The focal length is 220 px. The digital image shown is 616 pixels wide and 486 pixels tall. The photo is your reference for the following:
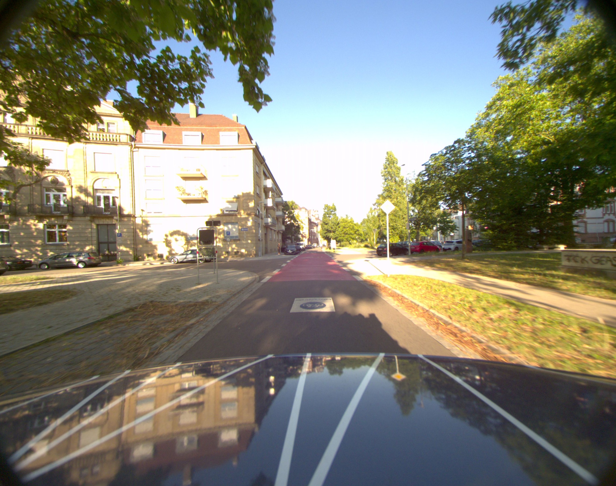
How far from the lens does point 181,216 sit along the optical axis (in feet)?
87.2

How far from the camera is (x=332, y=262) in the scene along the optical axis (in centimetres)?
1809

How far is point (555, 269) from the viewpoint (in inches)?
329

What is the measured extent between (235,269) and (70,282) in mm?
7717

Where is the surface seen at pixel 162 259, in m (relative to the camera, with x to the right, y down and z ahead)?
(-17.86, 1.65, 26.33)

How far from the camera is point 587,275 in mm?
6458

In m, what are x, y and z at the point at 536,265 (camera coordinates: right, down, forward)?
(10.08, 0.89, 9.59)

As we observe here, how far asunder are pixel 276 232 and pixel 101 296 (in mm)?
37646

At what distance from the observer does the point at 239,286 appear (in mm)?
8631

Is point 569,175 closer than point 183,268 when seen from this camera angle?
No

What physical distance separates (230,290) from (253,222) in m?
20.3

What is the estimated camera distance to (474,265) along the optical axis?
34.6 feet

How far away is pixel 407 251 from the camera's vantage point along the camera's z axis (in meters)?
23.9

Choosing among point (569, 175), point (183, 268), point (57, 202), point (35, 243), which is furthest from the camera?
point (57, 202)

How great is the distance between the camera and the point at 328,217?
4343cm

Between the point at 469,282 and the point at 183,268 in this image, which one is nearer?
the point at 469,282

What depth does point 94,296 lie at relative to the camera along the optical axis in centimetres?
702

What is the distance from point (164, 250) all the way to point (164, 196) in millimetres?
6465

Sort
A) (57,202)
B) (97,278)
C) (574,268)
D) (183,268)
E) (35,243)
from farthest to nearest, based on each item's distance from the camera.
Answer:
(57,202)
(35,243)
(183,268)
(97,278)
(574,268)

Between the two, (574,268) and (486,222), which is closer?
(574,268)

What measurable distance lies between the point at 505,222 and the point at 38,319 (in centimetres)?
2615

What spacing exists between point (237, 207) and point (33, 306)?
22.4m

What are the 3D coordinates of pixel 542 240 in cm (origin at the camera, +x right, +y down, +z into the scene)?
(1978, -41, 1836)
